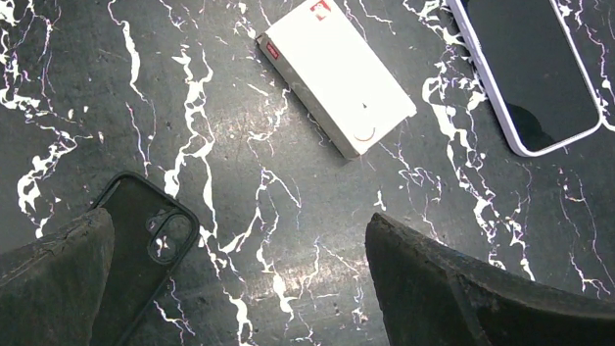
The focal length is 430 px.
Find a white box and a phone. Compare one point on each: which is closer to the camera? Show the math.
White box: at (323, 58), depth ≈ 29.6 cm
Phone: at (501, 4), depth ≈ 32.9 cm
Depths: 29.6 < 32.9
Closer: white box
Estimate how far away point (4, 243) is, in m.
0.309
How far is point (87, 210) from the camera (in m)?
0.314
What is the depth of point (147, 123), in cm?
32.0
